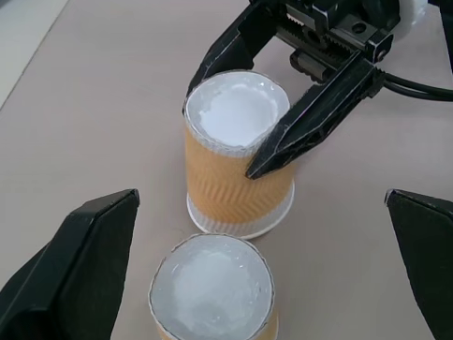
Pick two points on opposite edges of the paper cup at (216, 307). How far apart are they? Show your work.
Actual size ≈ 5.1 cm
Opposite edges: (158, 329), (273, 287)
Size in pixels = √((273 - 158)² + (329 - 287)²) = 122 px
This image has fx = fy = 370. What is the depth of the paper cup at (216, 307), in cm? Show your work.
Depth = focal length × actual size / size in pixels = 370 × 5.1 / 122 = 15.5 cm
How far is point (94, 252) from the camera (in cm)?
7.0
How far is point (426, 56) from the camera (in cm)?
33.7
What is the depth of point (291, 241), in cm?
24.8
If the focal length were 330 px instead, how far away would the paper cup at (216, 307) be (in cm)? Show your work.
Depth = focal length × actual size / size in pixels = 330 × 5.1 / 122 = 13.8 cm
